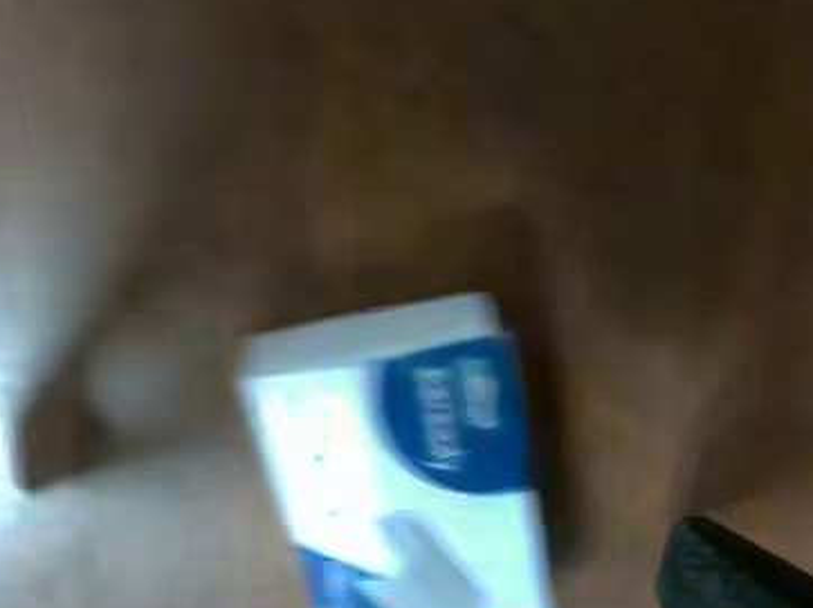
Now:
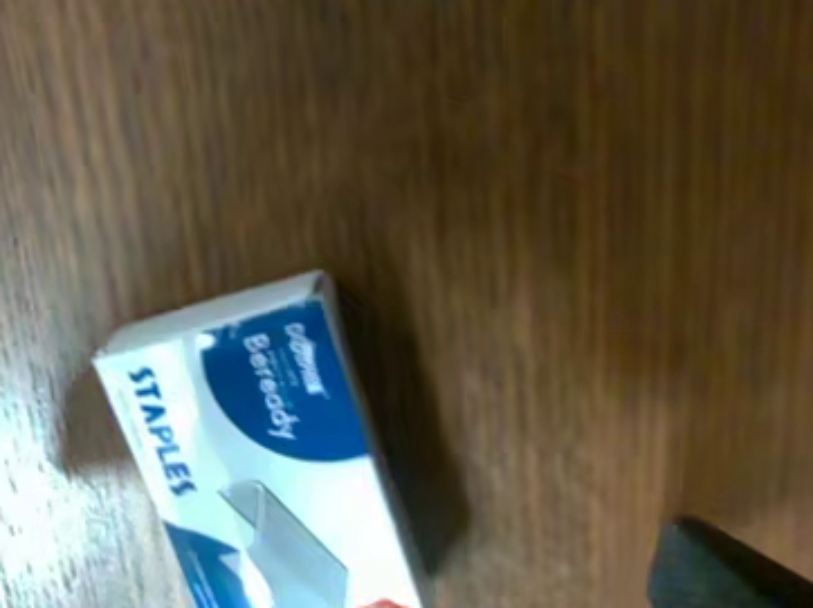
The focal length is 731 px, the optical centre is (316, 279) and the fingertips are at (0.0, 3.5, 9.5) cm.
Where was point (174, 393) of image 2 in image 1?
[332, 421]
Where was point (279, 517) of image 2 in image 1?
[427, 547]
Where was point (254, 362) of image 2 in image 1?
[424, 395]
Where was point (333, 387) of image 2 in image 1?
[508, 424]
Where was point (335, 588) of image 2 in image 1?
out of view
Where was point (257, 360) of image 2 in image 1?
[428, 393]
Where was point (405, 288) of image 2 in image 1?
[556, 312]
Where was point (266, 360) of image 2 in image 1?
[439, 394]
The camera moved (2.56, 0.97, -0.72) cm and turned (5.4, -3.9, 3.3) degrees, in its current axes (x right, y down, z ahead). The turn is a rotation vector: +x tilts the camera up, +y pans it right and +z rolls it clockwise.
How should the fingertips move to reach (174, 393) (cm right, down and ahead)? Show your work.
In image 1: (332, 421)
Lens distortion: small
With the camera's turn undone = (332, 421) rotated by (-5.4, 3.9, -3.3) degrees = (393, 492)
Disparity in x = 393 - 174 = 219 px
Pixels from centre = 393 - 316 = 77 px
Depth = (focal length · move right - pixels from centre · move ahead) / disparity = (731 · 2.56 - 77 · (-0.72)) / 219 = (1871.36 - (-55.44)) / 219 = 1926.8 / 219 = 8.8 cm
Right of the camera = (x - centre x) · depth / focal length = (174 - 316) · 8.8 / 731 = -1.7 cm
Down from the camera = (y - centre y) · depth / focal length = (393 - 279) · 8.8 / 731 = 1.4 cm
Offset = (right, down, depth) - fingertips = (-1.7, 1.4, 8.8) - (0.0, 3.5, 9.5) = (-1.7, -2.1, -0.7) cm
Between the fingers? no
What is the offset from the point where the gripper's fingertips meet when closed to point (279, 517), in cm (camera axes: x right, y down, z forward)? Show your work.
In image 1: (427, 547)
Lens distortion: small
With the camera's turn undone = (427, 547) rotated by (-5.4, 3.9, -3.3) degrees = (502, 624)
Disparity in x = 502 - 279 = 223 px
Pixels from centre = 502 - 316 = 186 px
Depth = (focal length · move right - pixels from centre · move ahead) / disparity = (731 · 2.56 - 186 · (-0.72)) / 223 = (1871.36 - (-133.92)) / 223 = 2005.28 / 223 = 9.0 cm
Right of the camera = (x - centre x) · depth / focal length = (279 - 316) · 9.0 / 731 = -0.5 cm
Down from the camera = (y - centre y) · depth / focal length = (517 - 279) · 9.0 / 731 = 2.9 cm
Offset = (right, down, depth) - fingertips = (-0.5, 2.9, 9.0) - (0.0, 3.5, 9.5) = (-0.5, -0.6, -0.5) cm
Between the fingers? yes
